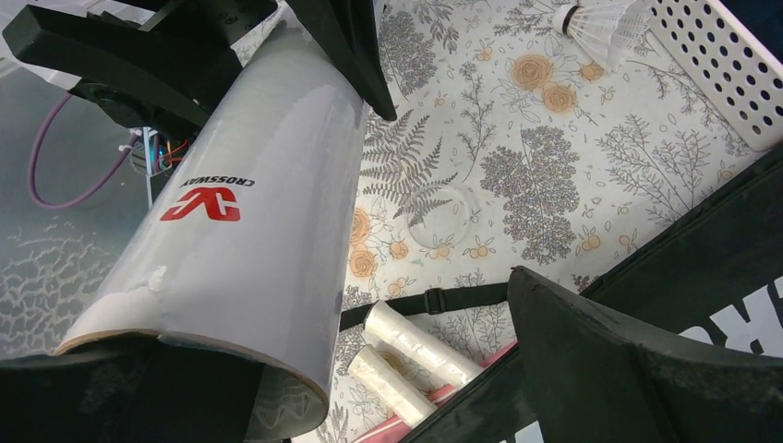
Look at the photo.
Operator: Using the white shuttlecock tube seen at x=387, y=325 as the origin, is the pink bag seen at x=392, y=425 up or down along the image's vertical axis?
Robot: down
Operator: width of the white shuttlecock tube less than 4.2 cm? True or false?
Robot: true
